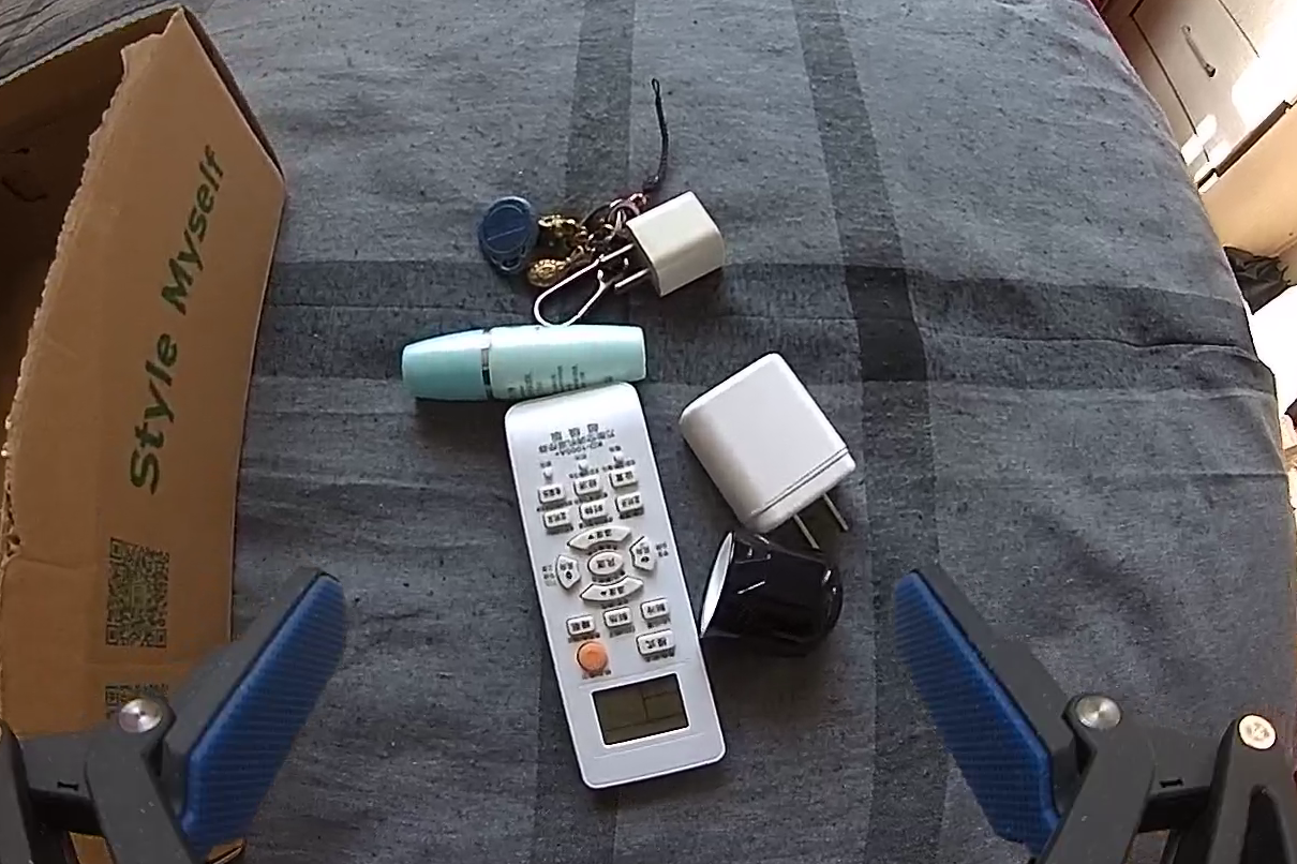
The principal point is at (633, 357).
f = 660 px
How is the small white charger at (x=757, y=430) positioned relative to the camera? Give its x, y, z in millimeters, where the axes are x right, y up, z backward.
(44, -16, -217)

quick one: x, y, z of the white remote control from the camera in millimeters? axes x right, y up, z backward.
(-5, -63, -207)

